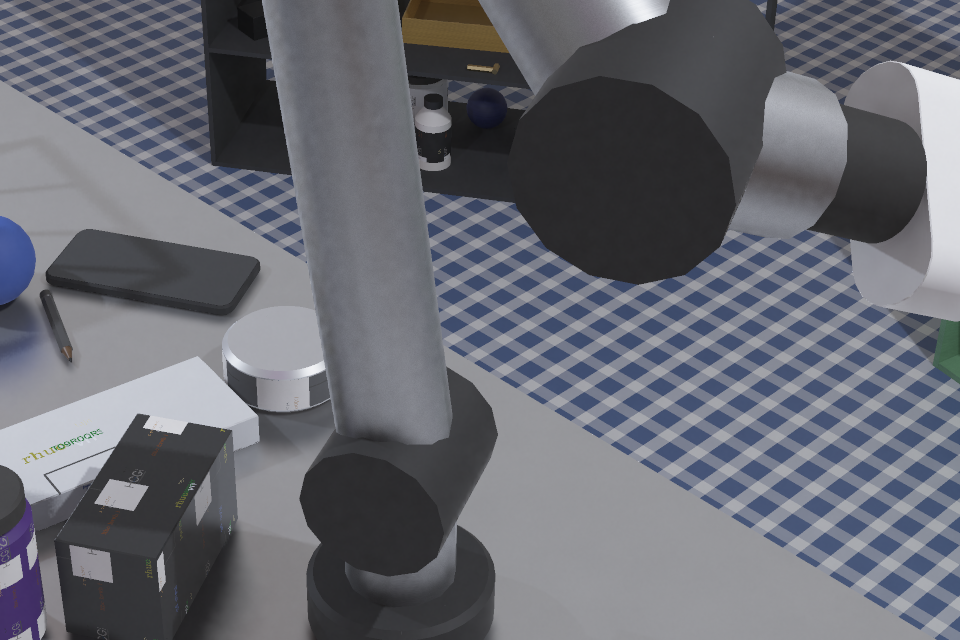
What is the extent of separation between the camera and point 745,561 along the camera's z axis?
122.1 centimetres

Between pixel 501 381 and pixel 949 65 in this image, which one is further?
pixel 949 65

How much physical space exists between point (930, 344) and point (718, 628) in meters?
1.678

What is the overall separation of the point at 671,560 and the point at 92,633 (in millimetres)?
354

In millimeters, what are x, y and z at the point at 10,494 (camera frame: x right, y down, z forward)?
(-261, 97, 1091)

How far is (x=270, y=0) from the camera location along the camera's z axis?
939mm

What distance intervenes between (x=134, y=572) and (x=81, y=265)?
406 mm

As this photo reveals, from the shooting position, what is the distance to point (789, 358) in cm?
273.3

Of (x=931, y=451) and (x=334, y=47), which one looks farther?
(x=931, y=451)

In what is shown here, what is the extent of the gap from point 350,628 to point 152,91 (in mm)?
2326

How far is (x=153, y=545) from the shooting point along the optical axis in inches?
43.79

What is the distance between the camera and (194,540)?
1164 mm

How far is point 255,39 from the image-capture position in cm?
302.9

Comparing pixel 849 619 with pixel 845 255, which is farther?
pixel 845 255

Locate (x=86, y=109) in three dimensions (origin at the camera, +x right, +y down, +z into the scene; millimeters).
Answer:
(-654, -350, 3269)

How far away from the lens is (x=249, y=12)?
302.3 centimetres

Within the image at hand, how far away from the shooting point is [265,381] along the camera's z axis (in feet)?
4.314
